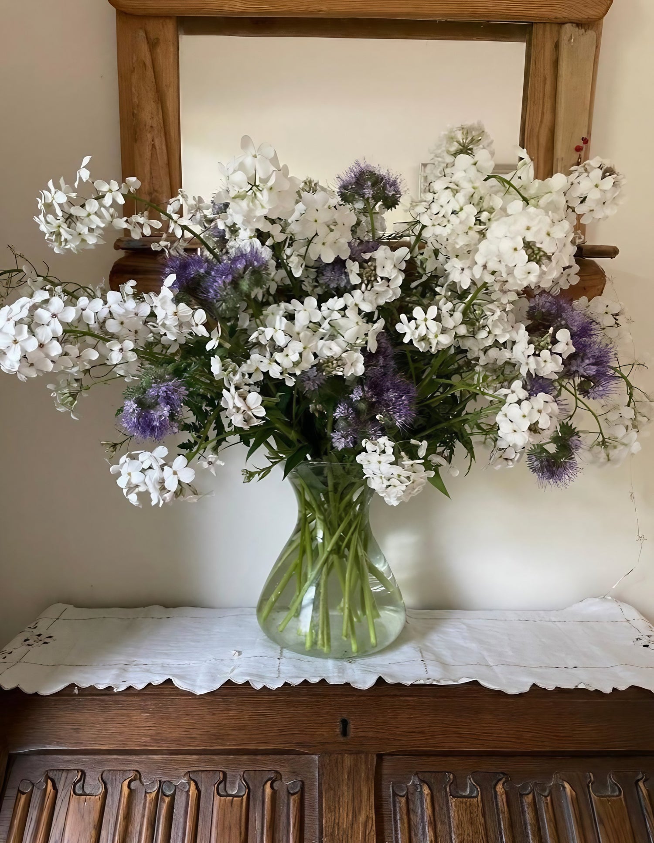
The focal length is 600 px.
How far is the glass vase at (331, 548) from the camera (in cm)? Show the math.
Edge pixels: (331, 462), (331, 658)
True span ~ 26.6 cm
Apparent span = 658 - 462 = 196 px
Depth = focal length * true span / apparent span = 600 * 26.6 / 196 = 81.4 cm
